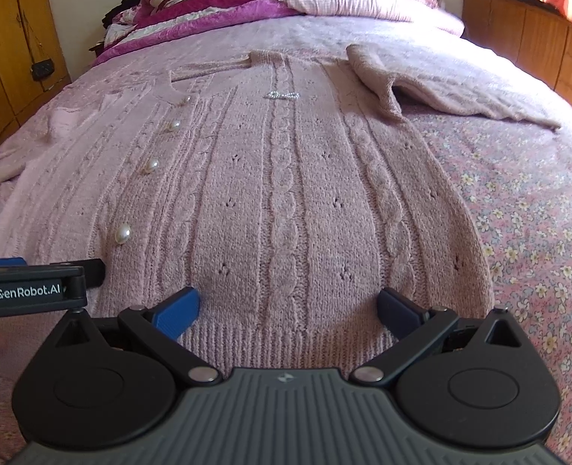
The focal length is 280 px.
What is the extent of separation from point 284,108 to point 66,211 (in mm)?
242

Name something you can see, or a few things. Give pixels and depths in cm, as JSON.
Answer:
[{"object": "sparkly bow", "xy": [282, 95], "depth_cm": 28.9}]

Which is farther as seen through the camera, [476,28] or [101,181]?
[476,28]

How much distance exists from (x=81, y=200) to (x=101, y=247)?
78mm

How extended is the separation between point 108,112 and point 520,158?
56.2 cm

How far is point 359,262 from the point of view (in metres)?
0.157

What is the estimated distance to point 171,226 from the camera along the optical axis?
0.596 feet

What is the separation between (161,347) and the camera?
6.6 cm

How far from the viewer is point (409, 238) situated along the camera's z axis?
0.162 metres

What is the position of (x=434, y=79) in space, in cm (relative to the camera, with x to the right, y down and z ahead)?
(24.2, -24.7, 36.0)

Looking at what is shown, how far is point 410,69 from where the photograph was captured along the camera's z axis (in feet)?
1.281

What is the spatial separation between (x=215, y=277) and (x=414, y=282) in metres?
0.114

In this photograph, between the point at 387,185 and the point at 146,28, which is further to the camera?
the point at 146,28

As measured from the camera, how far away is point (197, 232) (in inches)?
7.00

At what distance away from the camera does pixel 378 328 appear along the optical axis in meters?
0.133

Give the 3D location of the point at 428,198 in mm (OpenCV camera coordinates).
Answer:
(102, -24, 181)

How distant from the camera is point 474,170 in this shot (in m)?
0.202

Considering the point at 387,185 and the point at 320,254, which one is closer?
the point at 320,254
